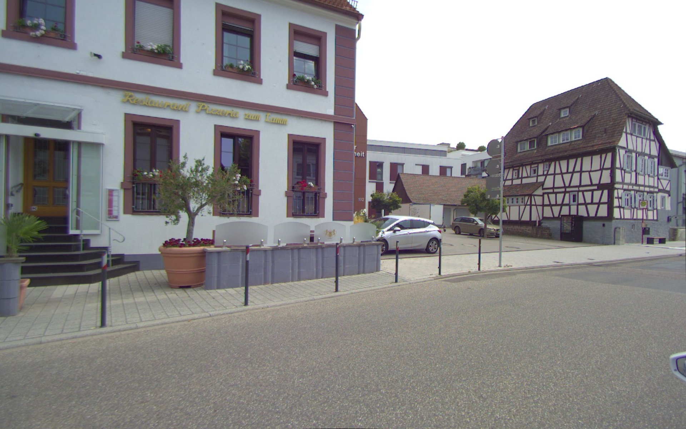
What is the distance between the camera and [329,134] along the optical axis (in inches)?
455

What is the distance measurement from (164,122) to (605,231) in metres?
27.5

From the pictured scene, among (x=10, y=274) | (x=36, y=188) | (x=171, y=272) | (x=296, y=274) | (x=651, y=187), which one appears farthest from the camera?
(x=651, y=187)

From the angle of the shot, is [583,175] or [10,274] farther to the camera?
[583,175]

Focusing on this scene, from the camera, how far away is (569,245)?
64.5ft

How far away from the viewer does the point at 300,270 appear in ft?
28.2

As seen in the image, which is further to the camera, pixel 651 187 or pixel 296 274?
pixel 651 187

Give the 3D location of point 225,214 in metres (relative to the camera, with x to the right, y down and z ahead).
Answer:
(-3.44, -0.08, 10.05)

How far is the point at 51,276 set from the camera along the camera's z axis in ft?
23.8

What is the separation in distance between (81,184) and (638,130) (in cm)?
3432

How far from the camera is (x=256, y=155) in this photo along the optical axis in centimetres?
1043

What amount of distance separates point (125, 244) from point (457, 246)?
13.0 meters

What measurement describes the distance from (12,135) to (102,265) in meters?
6.48

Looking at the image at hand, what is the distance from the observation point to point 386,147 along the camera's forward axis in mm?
56194

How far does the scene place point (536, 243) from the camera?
19.4m

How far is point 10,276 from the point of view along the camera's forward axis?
5.19m

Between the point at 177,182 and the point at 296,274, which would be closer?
the point at 177,182

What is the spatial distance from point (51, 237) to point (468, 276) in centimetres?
1019

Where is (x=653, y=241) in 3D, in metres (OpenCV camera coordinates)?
(20.70, 1.56, 23.63)

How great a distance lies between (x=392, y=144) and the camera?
56553 millimetres

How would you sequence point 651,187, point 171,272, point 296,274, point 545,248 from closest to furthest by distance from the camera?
1. point 171,272
2. point 296,274
3. point 545,248
4. point 651,187

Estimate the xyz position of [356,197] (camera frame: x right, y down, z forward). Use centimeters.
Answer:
(73, -134, 2476)

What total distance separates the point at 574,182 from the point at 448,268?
2215 centimetres
